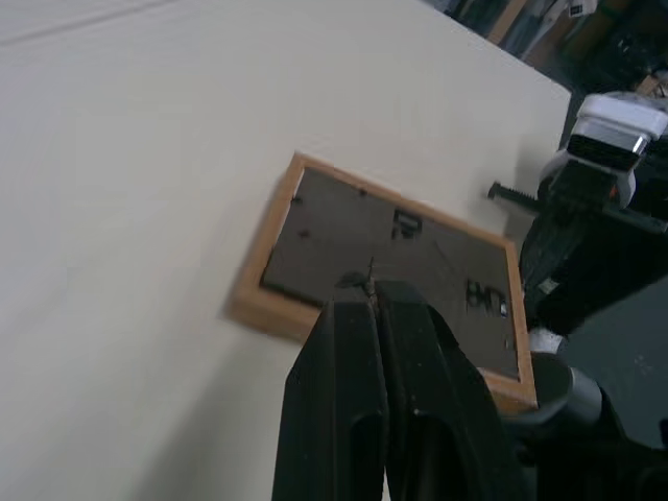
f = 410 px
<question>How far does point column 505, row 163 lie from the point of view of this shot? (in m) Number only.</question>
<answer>0.380</answer>
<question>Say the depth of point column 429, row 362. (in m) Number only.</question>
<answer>0.064</answer>
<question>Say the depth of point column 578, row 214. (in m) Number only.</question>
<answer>0.270</answer>
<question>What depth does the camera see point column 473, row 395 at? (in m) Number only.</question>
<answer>0.062</answer>
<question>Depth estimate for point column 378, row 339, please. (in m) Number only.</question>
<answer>0.069</answer>
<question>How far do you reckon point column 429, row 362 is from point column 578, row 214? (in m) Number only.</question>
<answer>0.255</answer>
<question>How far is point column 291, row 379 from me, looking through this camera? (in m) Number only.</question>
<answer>0.069</answer>
